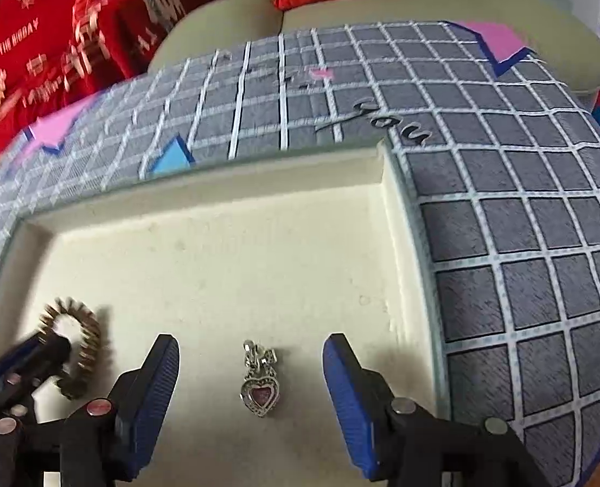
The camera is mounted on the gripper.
sensor-to-pixel column 81, row 402 distance: 14.7 centimetres
range to pixel column 116, row 59: 62.7 centimetres
estimated depth of pixel column 496, row 228: 16.9 centimetres
